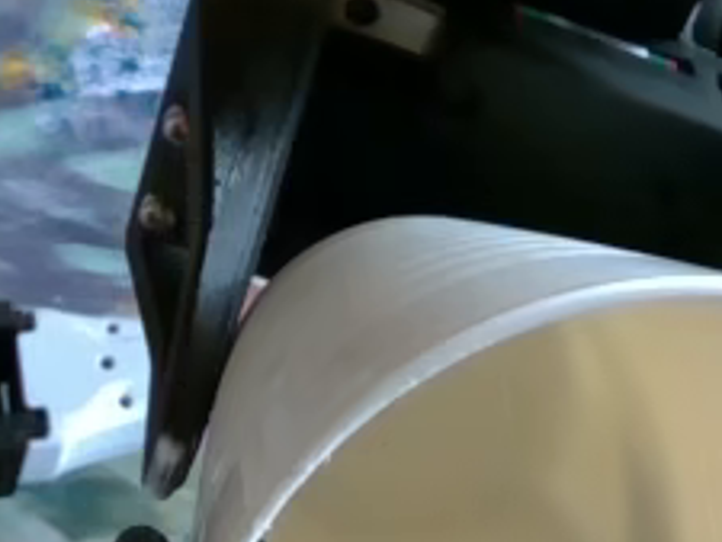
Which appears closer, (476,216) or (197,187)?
(197,187)

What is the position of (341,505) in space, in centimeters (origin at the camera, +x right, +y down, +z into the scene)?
(-0.3, 3.2, 14.8)

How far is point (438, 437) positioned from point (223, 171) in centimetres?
4.7

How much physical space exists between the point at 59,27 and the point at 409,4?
798 mm

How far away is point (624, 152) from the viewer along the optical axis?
0.18m

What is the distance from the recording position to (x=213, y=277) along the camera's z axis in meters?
0.14

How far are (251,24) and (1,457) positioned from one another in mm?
290

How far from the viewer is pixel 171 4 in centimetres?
90.7

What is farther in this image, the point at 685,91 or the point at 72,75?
the point at 72,75

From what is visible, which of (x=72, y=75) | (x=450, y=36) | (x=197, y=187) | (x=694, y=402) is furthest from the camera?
(x=72, y=75)

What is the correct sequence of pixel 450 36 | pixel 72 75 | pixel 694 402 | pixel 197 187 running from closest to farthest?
pixel 694 402, pixel 197 187, pixel 450 36, pixel 72 75

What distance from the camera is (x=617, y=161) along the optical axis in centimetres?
17.8

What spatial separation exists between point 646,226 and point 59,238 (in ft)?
3.13

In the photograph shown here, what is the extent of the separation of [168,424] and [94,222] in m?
0.96

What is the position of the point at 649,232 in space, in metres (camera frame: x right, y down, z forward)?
(0.047, -0.007, 0.181)

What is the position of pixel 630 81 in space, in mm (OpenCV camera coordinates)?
(43, -31, 175)

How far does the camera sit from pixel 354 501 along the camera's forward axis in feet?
0.48

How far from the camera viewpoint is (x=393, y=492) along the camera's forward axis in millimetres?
148

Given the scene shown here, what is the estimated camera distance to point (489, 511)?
14.8cm

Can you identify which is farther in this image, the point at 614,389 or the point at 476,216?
the point at 476,216

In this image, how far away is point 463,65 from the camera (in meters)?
0.17

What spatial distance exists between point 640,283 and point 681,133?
0.10m

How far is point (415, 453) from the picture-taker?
147 mm
